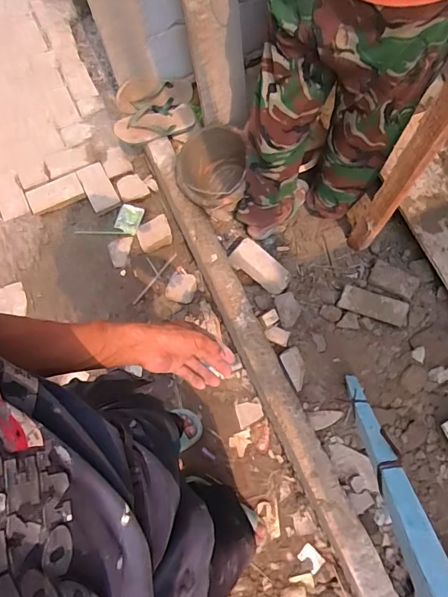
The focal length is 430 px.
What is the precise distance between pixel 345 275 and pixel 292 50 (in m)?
0.740

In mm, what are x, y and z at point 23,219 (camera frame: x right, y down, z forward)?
(-790, -319, 1673)

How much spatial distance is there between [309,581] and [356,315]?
2.694ft

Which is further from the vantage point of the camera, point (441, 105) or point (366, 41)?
point (441, 105)

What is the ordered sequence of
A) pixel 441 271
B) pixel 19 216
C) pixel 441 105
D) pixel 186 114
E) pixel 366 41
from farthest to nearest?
1. pixel 19 216
2. pixel 186 114
3. pixel 441 271
4. pixel 441 105
5. pixel 366 41

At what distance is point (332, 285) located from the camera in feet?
4.673

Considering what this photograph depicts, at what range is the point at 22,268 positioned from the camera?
1657 mm

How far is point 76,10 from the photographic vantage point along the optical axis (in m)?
1.966

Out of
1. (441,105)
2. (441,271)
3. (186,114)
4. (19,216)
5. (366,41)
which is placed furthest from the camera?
(19,216)

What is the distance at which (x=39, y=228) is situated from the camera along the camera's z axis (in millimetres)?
1687

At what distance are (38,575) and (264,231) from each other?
1.273 meters

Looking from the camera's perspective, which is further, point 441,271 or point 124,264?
point 124,264

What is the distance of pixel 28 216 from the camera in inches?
66.04

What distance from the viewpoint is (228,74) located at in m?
1.285

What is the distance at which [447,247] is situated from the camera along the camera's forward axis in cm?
134.6

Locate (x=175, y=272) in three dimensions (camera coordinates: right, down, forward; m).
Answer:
(-0.183, -0.105, 1.598)

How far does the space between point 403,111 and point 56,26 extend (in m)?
1.735

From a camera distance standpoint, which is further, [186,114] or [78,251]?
[78,251]

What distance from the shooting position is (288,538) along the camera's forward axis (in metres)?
1.369

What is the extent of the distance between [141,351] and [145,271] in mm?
1110

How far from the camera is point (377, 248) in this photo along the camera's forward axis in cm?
144.9

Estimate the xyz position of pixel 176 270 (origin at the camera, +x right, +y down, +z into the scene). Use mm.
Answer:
(-179, -113, 1597)

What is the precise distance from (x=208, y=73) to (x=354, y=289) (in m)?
0.806
